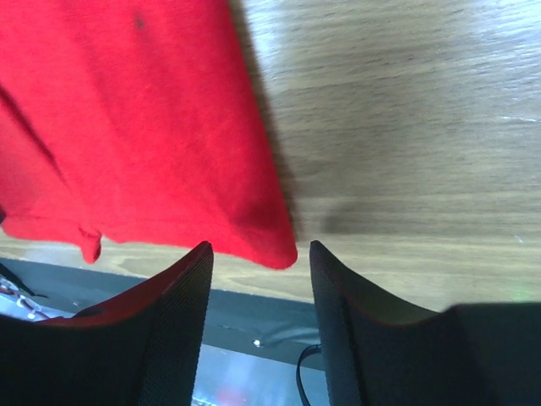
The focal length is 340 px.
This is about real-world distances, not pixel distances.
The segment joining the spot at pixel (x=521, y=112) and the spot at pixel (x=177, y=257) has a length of 0.196 meters.
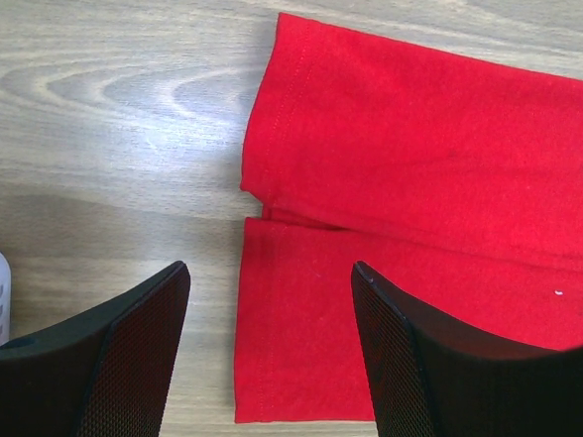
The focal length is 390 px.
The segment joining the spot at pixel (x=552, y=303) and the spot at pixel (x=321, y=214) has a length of 0.160 meters.
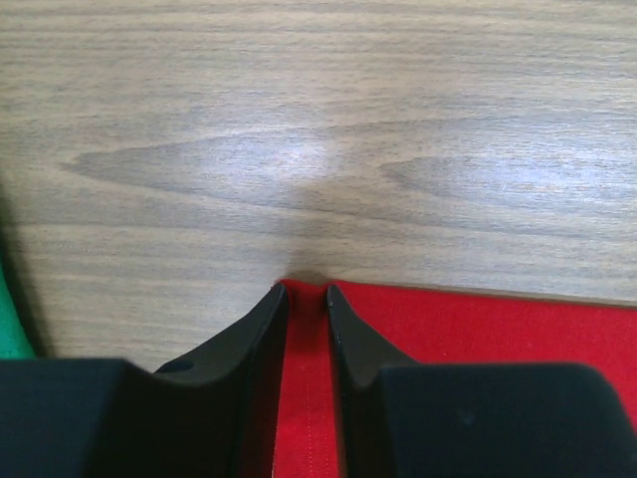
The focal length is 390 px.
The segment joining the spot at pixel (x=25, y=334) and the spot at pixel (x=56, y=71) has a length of 0.105 meters.
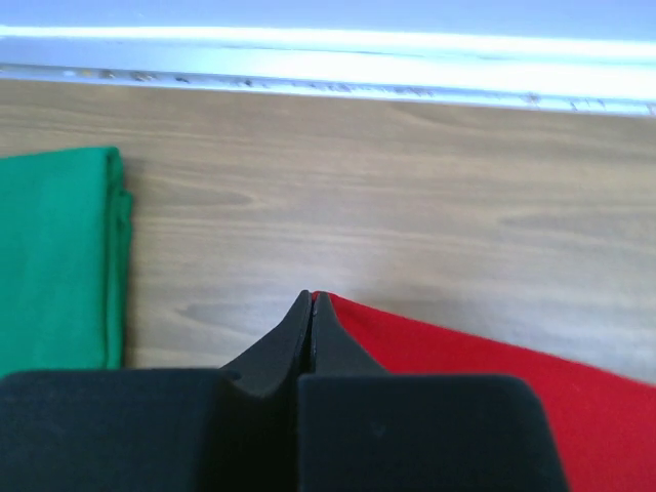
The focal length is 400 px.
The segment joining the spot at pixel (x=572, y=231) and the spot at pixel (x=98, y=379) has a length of 0.243 meters.
